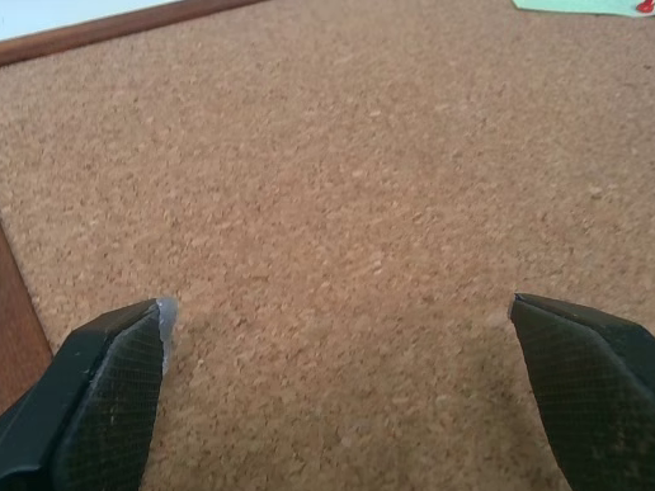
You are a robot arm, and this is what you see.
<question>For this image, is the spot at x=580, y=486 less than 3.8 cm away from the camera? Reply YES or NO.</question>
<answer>NO</answer>
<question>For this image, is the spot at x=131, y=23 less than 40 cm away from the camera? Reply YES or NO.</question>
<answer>YES</answer>
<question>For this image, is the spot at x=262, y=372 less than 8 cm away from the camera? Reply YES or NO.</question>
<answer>NO</answer>
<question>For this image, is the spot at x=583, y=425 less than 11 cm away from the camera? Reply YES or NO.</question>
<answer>YES</answer>
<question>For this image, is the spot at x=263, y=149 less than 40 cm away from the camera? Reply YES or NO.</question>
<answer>YES</answer>
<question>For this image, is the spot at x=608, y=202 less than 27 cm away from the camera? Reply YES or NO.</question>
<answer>YES</answer>
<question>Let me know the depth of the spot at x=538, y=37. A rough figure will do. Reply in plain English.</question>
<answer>Depth: 23 cm.</answer>
